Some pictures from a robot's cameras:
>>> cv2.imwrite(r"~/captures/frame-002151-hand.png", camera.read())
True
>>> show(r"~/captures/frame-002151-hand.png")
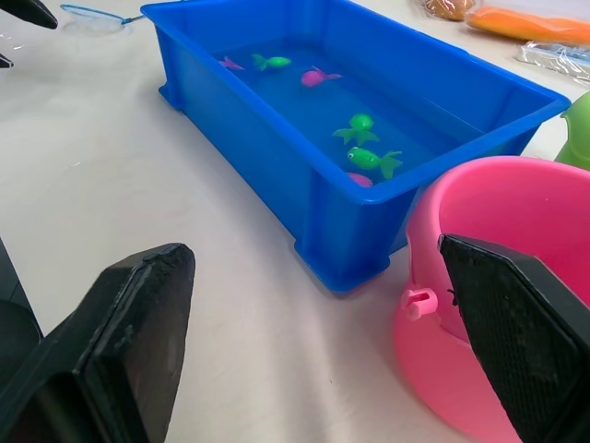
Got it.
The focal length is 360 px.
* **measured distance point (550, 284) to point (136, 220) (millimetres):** 244
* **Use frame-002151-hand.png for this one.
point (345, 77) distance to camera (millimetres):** 383
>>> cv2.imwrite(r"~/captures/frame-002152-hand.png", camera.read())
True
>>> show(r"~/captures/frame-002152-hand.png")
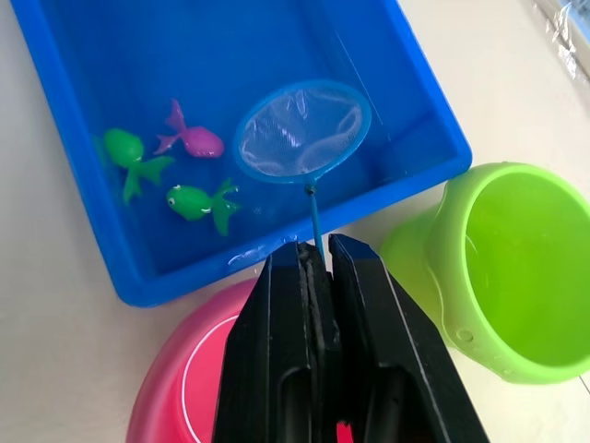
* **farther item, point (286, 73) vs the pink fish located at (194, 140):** point (286, 73)
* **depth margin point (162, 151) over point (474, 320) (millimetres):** 51
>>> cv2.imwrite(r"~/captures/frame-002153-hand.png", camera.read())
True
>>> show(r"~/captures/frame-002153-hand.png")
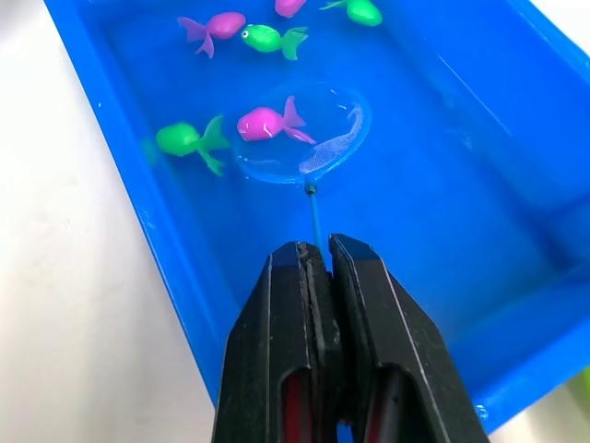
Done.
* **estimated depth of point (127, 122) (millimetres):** 137
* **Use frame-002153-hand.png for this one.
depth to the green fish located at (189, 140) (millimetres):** 179
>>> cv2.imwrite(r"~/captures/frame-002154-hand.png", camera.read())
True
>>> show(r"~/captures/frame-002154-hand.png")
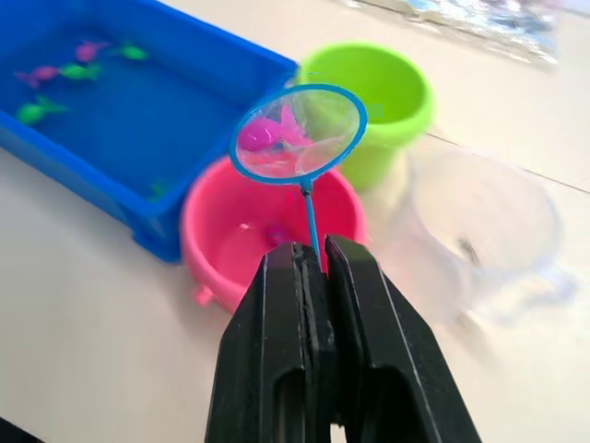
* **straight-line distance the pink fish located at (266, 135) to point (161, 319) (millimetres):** 155
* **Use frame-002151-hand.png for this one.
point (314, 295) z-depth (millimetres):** 217
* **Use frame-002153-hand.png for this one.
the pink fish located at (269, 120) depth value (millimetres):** 179
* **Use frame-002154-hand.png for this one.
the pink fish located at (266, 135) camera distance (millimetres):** 196
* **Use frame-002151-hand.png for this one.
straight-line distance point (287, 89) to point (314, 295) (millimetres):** 231
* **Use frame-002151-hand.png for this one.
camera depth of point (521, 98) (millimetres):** 264
